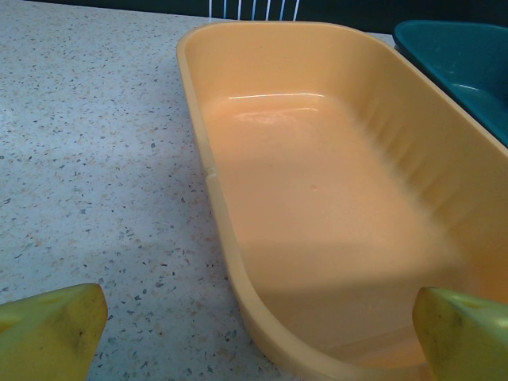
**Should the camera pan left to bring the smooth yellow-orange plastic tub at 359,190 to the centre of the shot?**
no

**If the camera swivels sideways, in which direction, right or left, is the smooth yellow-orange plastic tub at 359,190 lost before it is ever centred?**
left

